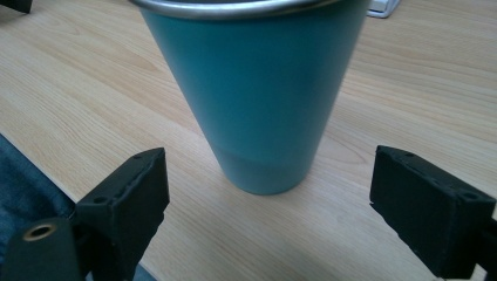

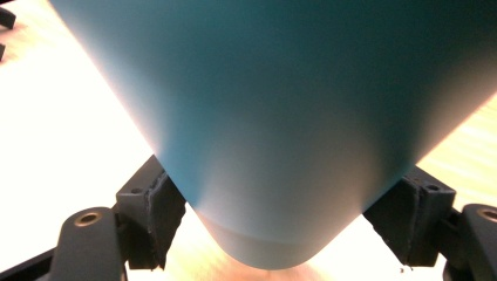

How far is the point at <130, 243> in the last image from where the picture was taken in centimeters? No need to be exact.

approximately 7 cm

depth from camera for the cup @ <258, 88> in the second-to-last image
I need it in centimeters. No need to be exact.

approximately 8 cm

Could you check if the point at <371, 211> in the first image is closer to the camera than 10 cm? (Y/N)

N

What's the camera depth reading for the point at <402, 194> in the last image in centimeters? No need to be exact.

approximately 7 cm

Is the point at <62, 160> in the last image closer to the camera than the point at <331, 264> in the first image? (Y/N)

N

